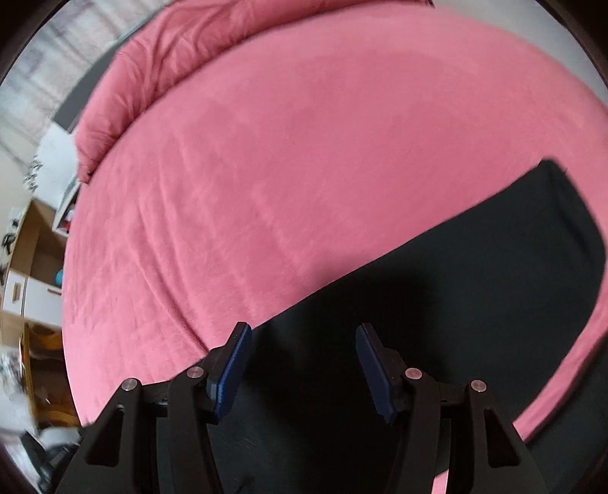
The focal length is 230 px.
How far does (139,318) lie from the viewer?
260mm

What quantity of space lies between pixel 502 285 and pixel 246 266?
23.6 cm

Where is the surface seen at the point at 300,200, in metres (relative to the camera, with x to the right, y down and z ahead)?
(-0.002, -0.065, 0.228)

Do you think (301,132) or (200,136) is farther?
(200,136)

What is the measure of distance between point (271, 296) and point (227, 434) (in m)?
0.144

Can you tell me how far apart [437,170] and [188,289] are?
0.970 feet

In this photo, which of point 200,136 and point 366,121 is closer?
point 366,121

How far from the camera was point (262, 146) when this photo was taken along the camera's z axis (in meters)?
0.271

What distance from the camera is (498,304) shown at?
13.8 cm

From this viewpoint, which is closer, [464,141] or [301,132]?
[464,141]

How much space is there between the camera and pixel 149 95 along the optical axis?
47.2cm

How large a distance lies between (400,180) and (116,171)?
0.687 meters

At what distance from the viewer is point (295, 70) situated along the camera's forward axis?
320 millimetres

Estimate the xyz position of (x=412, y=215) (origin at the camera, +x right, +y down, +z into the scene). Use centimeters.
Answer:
(9.8, -4.4, 19.0)

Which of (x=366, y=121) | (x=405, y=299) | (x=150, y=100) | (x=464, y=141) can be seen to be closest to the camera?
(x=405, y=299)

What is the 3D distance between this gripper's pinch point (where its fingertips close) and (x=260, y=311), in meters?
0.087

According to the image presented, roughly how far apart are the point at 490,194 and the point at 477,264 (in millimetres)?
84

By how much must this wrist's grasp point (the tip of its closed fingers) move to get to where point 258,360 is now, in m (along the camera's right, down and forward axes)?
(-0.038, 0.044, 0.053)

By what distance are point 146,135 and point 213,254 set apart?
509mm

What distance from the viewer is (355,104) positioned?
249mm

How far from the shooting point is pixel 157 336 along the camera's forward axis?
24.0 cm

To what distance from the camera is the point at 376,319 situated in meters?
0.165

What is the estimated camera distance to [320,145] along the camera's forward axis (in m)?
0.243

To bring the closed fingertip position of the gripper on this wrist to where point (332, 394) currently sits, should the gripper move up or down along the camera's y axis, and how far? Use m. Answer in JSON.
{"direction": "down", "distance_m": 0.062}

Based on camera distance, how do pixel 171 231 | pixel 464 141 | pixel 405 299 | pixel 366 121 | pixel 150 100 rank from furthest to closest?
pixel 150 100
pixel 171 231
pixel 366 121
pixel 464 141
pixel 405 299

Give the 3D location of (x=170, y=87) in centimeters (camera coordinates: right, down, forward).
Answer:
(-42.5, -56.6, 49.3)

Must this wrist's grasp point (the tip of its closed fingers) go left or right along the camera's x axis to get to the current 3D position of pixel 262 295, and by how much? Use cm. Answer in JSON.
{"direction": "left", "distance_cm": 3.8}
